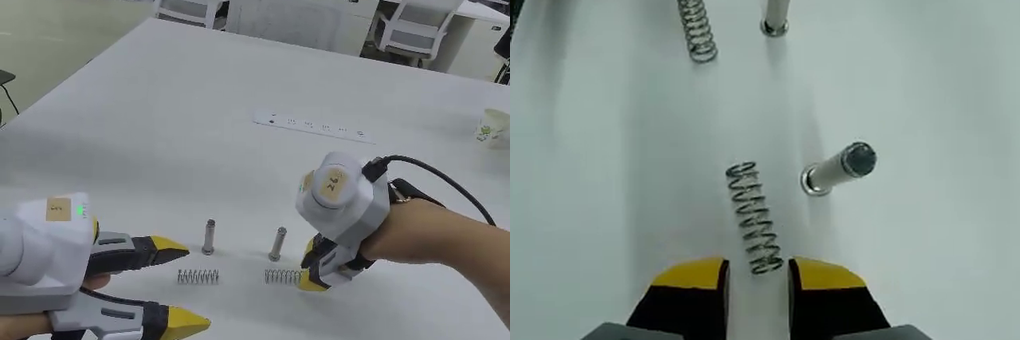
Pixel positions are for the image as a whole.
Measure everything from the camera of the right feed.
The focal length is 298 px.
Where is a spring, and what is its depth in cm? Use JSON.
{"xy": [754, 216], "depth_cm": 13.6}
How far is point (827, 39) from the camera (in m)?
0.169
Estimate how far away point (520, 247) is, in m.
0.126
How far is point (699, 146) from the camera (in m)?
0.147
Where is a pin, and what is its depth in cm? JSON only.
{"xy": [838, 168], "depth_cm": 9.5}
